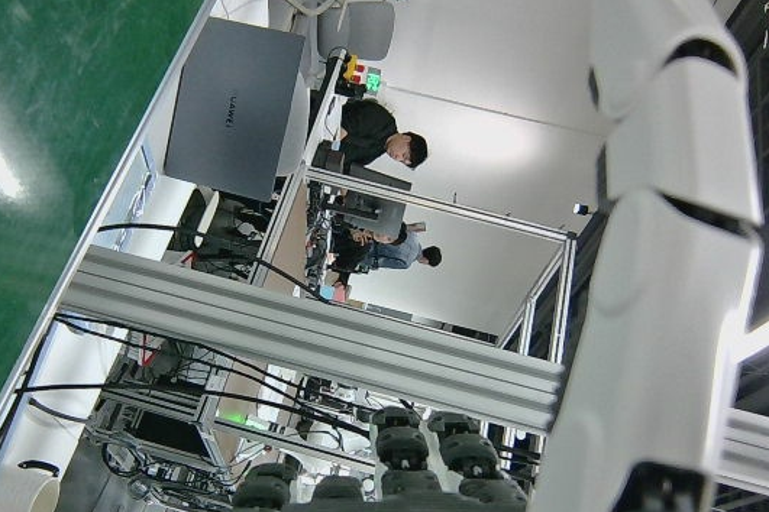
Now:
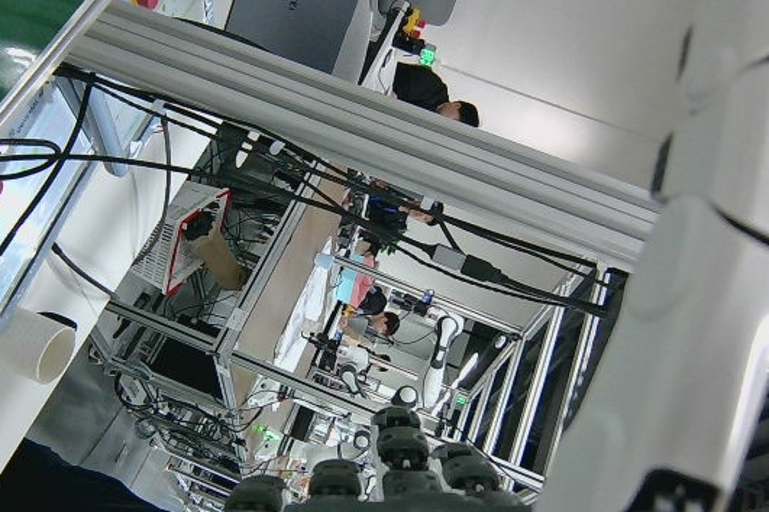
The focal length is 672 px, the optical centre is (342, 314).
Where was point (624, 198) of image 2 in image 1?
[534, 373]
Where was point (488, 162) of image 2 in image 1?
[411, 355]
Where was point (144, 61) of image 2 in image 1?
[92, 295]
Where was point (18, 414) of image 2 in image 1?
out of view
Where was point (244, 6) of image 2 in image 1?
[183, 125]
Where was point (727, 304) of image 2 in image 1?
moved
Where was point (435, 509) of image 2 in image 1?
on the gripper
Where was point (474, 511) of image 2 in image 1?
on the gripper
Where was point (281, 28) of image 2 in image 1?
[221, 143]
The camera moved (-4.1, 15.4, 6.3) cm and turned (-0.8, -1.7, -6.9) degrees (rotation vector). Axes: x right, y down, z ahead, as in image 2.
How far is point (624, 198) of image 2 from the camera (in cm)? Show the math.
Same point in image 1: (534, 373)
Lens distortion: small
Without the rotation = (534, 373) rotated by (0.8, 1.7, 6.9) degrees = (547, 388)
Parallax in y = 388 − 198 = 190 px
Pixels from centre = 388 − 314 = 74 px
Depth = (focal length × move down − pixels from centre × move ahead) / parallax = (672 × 15.4 − 74 × 6.3) / 190 = (10348.8 − 466.2) / 190 = 9882.6 / 190 = 52.0 cm
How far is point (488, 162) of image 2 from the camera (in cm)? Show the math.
Same point in image 1: (411, 355)
Lens distortion: small
Without the rotation = (411, 355) rotated by (0.8, 1.7, 6.9) degrees = (426, 355)
Parallax in y = 355 − 162 = 193 px
Pixels from centre = 355 − 314 = 41 px
Depth = (focal length × move down − pixels from centre × move ahead) / parallax = (672 × 15.4 − 41 × 6.3) / 193 = (10348.8 − 258.3) / 193 = 10090.5 / 193 = 52.3 cm
